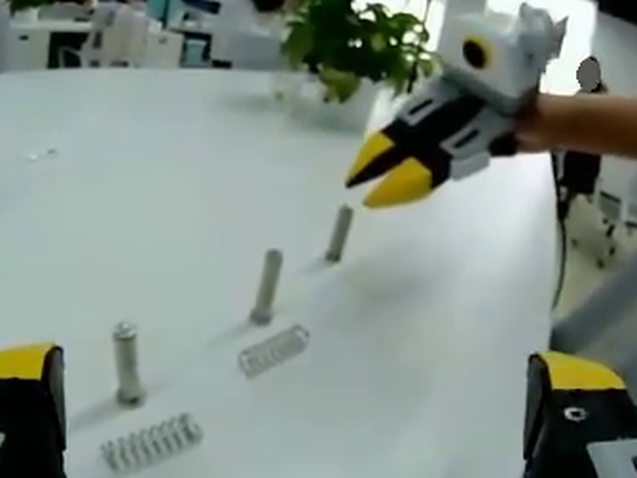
[request] Can you tell how far the point at (446, 437) is from the camera (m)? Number only.
[reply] 0.226
[request] Find the distance between the point at (245, 395) and the camera. (in m) Number only.
[reply] 0.230
[request] Between the point at (552, 107) and the point at (618, 188), how much farther out is the latter (m)? Number only.
[reply] 2.375
